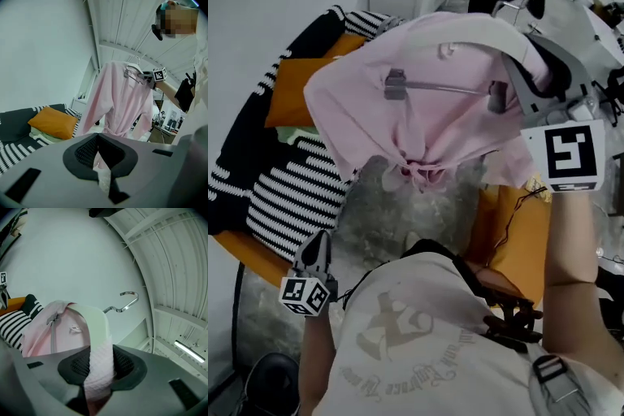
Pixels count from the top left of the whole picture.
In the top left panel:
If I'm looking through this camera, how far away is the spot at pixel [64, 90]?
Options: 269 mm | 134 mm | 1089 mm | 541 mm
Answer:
1089 mm
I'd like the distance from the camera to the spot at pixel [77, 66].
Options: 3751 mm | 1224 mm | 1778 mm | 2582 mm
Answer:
1224 mm
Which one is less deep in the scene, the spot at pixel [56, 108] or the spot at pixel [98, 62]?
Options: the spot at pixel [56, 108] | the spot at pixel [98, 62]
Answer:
the spot at pixel [56, 108]
